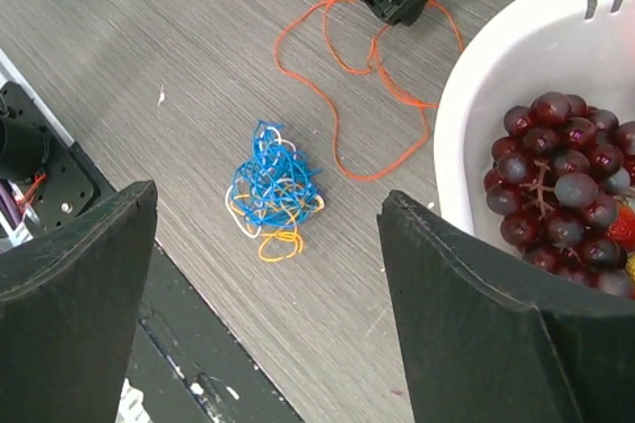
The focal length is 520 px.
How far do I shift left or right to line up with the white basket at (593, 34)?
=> Right by 0.173 metres
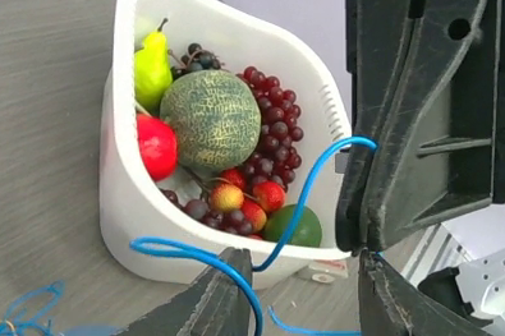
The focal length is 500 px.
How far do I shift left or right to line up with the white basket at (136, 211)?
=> Left by 0.144 metres
